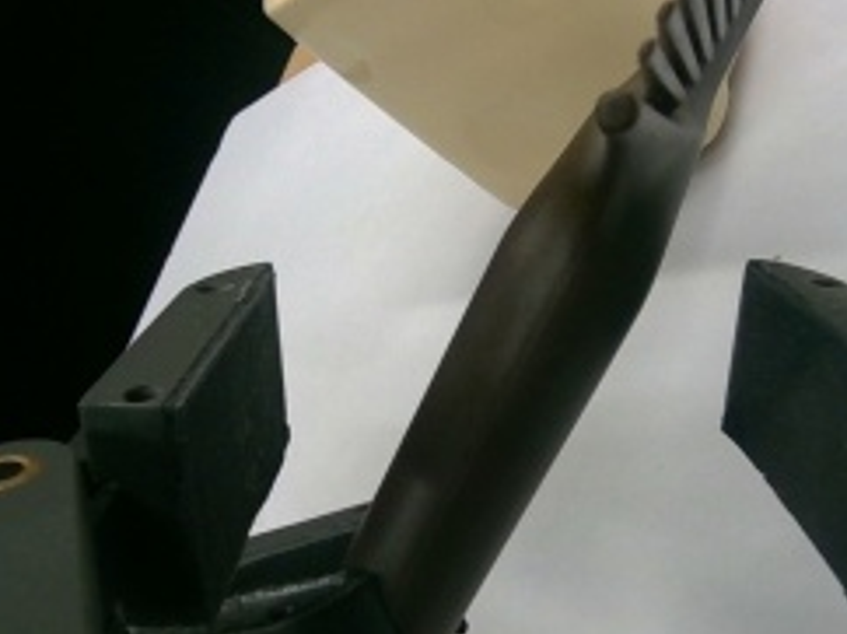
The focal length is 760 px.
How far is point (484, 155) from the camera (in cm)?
22.6
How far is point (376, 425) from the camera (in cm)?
27.6
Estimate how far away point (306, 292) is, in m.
0.366
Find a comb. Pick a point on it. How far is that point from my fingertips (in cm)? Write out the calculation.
Where the fingertips would meet: at (514, 376), depth ≈ 11.2 cm
Comb: at (572, 271), depth ≈ 8.6 cm
Forward = object depth − fingertip depth = 8.6 − 11.2 = -2.6 cm
Right of the fingertips ≈ 0.4 cm
Down from the fingertips ≈ -1.3 cm
Distance = √(forward² + right² + down²) = √((-2.6)² + 0.4² + (-1.3)²) = 2.9 cm
